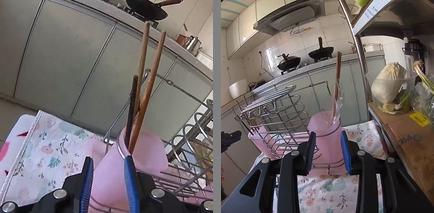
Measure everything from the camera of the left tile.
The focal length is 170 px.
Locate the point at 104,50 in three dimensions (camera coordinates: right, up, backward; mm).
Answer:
(-14, 294, -878)

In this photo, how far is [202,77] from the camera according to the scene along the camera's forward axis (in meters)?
0.978

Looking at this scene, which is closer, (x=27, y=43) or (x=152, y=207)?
(x=152, y=207)

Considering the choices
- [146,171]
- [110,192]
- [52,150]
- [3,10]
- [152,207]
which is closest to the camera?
[152,207]

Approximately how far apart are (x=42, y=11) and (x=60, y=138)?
715 millimetres

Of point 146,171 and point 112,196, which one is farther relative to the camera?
point 112,196

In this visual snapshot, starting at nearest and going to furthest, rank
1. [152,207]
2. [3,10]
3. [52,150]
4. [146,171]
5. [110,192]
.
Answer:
[152,207] < [146,171] < [110,192] < [52,150] < [3,10]

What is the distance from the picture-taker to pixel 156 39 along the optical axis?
0.840 m

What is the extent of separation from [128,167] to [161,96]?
3.293ft

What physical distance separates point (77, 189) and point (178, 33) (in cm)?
158.4

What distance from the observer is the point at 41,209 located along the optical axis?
0.062 metres

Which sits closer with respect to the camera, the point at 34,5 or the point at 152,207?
the point at 152,207

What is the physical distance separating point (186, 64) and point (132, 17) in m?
0.422

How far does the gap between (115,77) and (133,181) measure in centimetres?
90.3

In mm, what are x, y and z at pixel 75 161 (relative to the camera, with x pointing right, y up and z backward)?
(-59, -105, -314)

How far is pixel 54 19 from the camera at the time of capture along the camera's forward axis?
2.500 ft

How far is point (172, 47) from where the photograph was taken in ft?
2.853

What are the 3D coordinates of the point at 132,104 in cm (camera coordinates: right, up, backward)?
(2.5, 0.2, -16.2)

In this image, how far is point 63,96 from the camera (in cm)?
101.2

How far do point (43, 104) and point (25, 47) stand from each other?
0.379 metres

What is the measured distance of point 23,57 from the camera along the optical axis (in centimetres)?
85.6

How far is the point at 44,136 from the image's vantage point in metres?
0.320

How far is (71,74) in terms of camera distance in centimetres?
93.6
